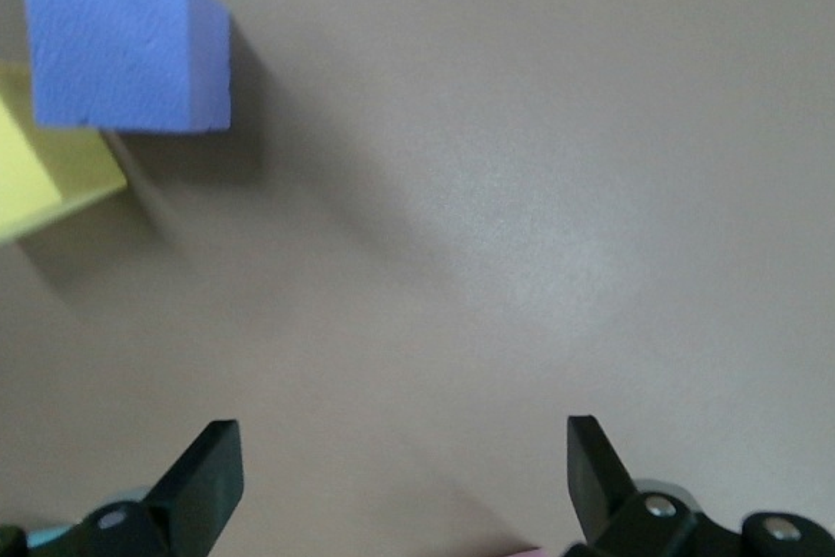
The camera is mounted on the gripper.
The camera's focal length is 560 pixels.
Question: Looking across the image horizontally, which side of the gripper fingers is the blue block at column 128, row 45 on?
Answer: left

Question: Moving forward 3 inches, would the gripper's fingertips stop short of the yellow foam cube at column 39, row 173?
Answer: no

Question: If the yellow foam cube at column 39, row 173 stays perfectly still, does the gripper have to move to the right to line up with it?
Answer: no

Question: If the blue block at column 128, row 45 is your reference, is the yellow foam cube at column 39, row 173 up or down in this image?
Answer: down

